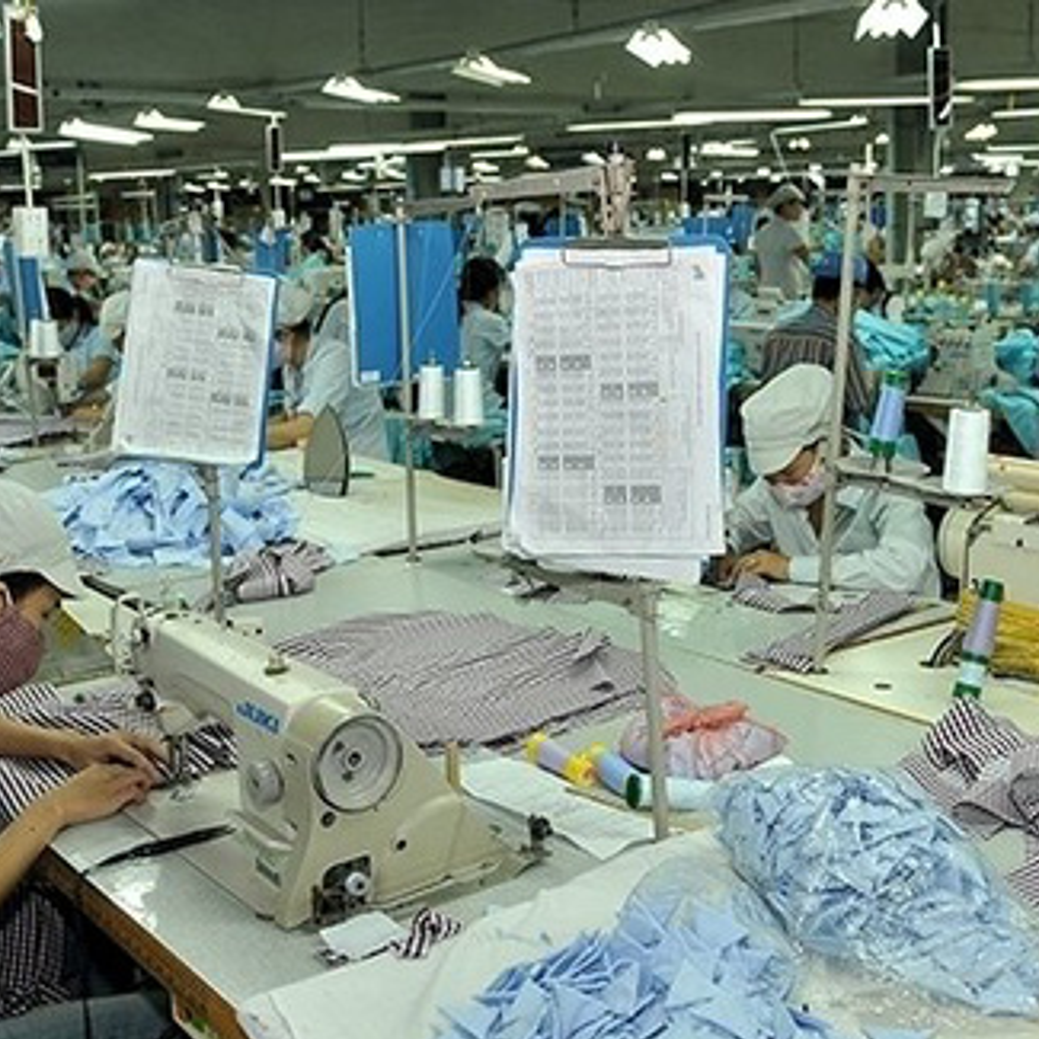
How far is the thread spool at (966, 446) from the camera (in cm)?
305.9
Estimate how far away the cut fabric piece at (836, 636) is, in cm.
351.1
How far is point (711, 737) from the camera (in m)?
2.791
